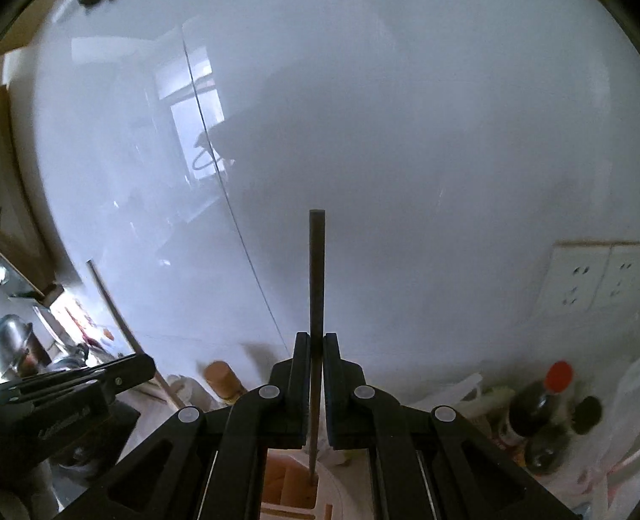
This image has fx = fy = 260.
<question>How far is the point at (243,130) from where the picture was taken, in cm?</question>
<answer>About 15.6cm.</answer>
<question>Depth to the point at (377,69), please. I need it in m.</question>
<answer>About 0.124m.</answer>
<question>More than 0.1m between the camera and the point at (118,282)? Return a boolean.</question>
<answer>True</answer>
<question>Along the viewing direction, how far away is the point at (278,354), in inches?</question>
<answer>About 10.5in.</answer>
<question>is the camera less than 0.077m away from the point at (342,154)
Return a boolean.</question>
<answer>False</answer>
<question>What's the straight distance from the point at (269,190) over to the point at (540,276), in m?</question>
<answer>About 0.233m.</answer>
